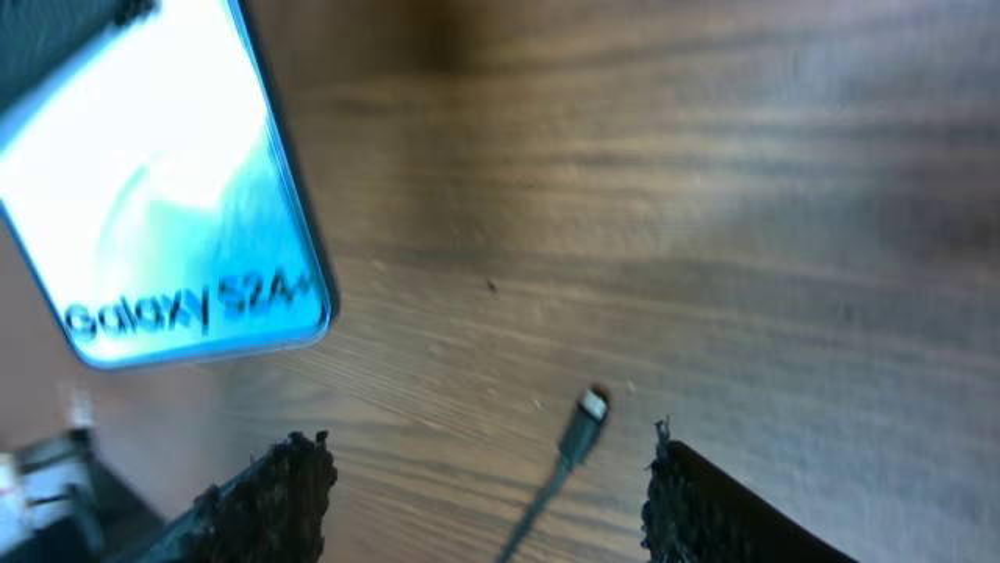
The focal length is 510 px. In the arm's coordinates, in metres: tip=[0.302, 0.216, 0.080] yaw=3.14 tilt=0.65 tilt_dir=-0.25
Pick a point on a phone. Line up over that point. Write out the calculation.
Phone: pixel (158, 216)
Spot straight below the gripper: (662, 327)
Gap right in the picture ≈ -0.086 m
Gap up in the picture ≈ 0.041 m
Picture right, in the arm's axes = (cos(yaw), sin(yaw)) = (cos(3.14), sin(3.14)) = (-1.000, 0.002)
Picture up, in the arm's axes = (-sin(yaw), cos(yaw)) = (-0.002, -1.000)
Move = gap right × picture right + gap up × picture up = -0.086 × (-1.000, 0.002) + 0.041 × (-0.002, -1.000) = (0.086, -0.041) m
Goal = tip + move = (0.302, 0.216) + (0.086, -0.041) = (0.388, 0.175) m
Length of the move = √(0.086² + (-0.041)²) = 0.095 m
Lined up before moving (within 0.02 m)? 0.095 ≥ 0.02, so no
